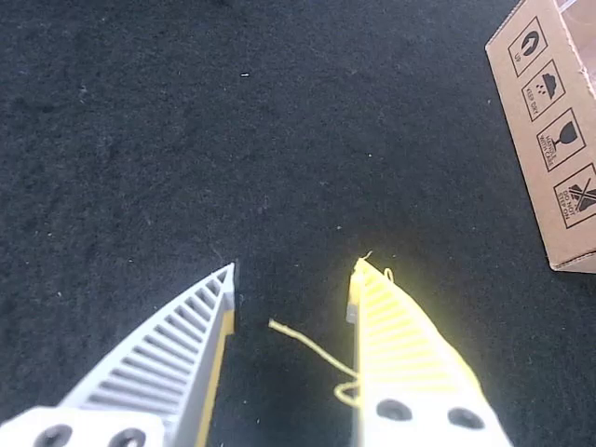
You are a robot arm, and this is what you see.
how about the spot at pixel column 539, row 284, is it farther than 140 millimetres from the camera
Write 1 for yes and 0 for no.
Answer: 1
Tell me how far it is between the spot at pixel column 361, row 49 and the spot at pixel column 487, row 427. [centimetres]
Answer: Straight line: 24.7 centimetres.
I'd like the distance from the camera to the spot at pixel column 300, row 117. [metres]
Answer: The depth is 0.234 metres.
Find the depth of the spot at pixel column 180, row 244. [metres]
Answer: Roughly 0.185 metres from the viewpoint.
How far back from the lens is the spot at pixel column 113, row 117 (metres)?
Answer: Around 0.207 metres.
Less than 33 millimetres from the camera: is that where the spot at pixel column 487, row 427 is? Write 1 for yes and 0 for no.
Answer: 0
